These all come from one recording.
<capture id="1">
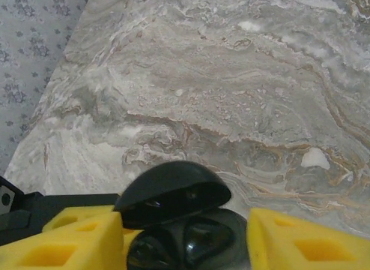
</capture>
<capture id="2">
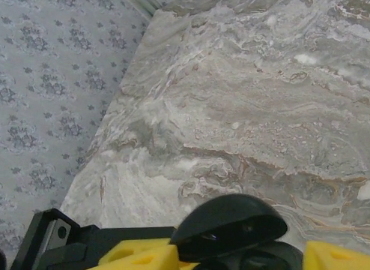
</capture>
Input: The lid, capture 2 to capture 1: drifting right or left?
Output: Left
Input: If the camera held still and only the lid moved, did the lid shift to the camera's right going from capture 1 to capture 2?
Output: Yes
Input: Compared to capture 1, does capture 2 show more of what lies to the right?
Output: No
